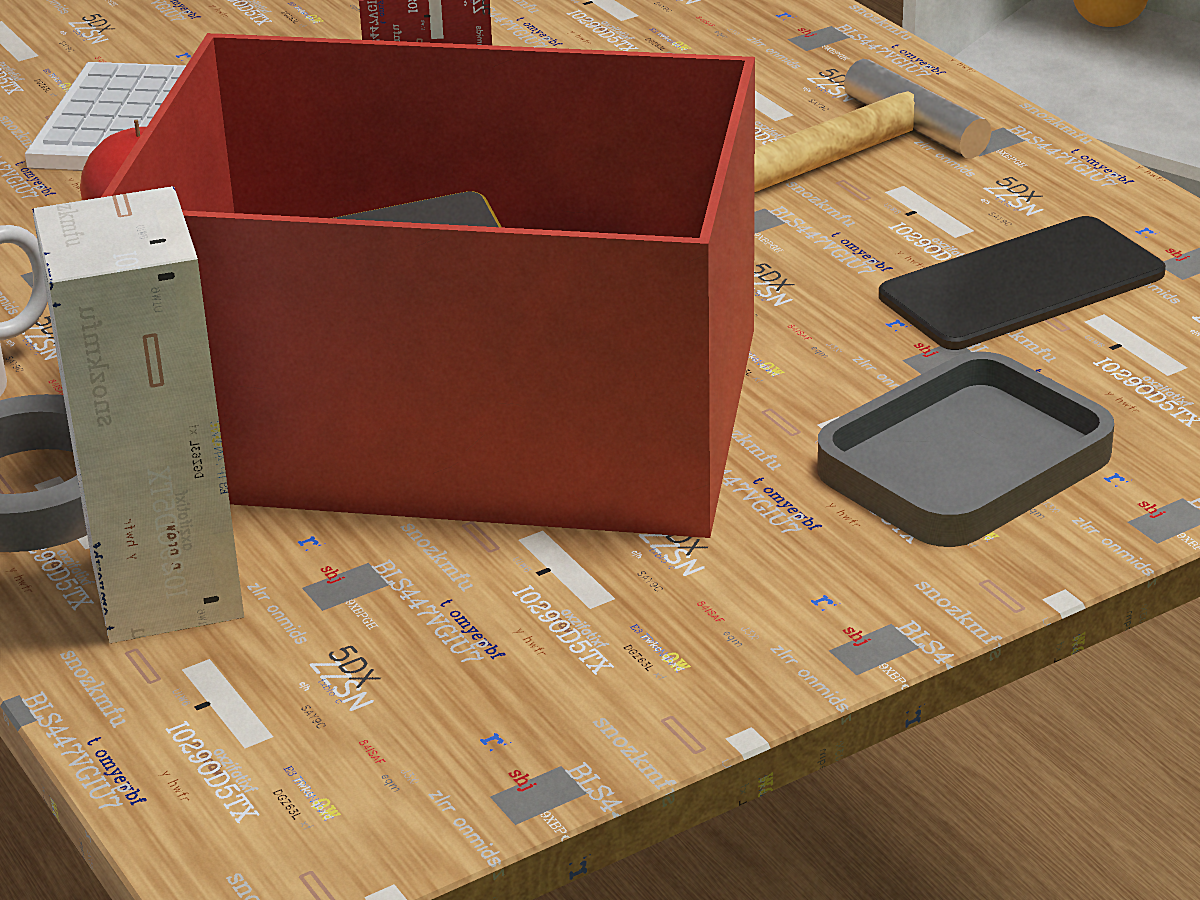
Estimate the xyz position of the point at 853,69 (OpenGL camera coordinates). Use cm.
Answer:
(16.4, 24.6, -171.5)

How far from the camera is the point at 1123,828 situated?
7.299ft

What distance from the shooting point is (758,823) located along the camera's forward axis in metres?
2.243

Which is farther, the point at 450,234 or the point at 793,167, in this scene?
the point at 793,167

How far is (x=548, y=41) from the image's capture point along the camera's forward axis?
71.57 inches

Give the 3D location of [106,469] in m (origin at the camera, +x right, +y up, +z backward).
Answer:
(-0.228, -0.009, -1.223)

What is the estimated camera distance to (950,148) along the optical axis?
1.660 m

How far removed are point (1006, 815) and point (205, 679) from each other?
1.141 m

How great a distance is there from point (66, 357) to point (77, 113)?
1.843 feet

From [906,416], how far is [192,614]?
396mm

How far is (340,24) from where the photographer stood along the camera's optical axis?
1.850m

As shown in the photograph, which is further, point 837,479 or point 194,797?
point 837,479

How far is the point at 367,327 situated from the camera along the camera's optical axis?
1.295 metres

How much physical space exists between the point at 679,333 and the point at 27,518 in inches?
13.51

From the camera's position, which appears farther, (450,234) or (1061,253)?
(1061,253)

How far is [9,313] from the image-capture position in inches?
60.50

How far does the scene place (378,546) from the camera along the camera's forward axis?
1.336m
